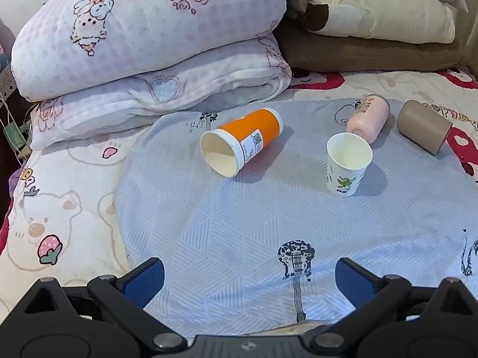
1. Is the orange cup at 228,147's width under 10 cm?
yes
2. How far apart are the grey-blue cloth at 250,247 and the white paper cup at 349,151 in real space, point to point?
Taking depth into account, the grey-blue cloth at 250,247 and the white paper cup at 349,151 are 19.7 cm apart.
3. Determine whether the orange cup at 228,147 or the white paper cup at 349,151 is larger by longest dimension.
Comparing the orange cup at 228,147 and the white paper cup at 349,151, the one that measures more along its longest axis is the orange cup.
